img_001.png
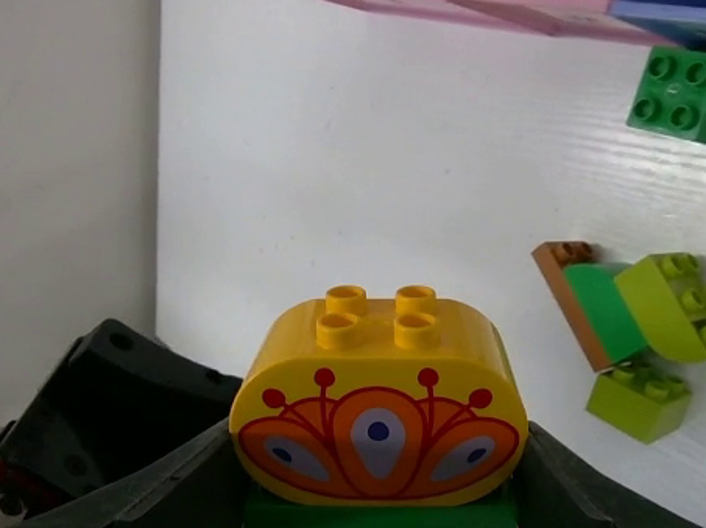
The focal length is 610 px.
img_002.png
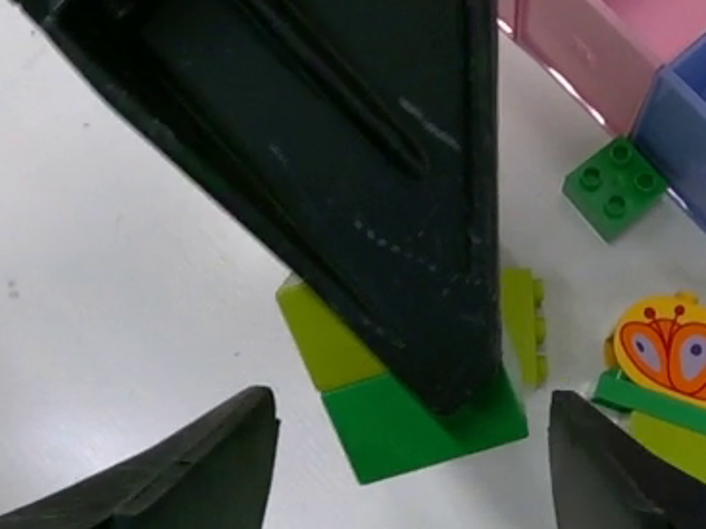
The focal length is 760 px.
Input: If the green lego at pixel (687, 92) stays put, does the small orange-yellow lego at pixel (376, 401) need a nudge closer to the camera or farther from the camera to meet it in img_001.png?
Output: Farther
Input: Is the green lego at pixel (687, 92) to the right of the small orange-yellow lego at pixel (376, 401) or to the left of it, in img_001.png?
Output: Right
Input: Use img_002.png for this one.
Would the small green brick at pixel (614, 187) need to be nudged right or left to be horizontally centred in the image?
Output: Left
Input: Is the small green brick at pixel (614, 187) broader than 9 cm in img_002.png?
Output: No
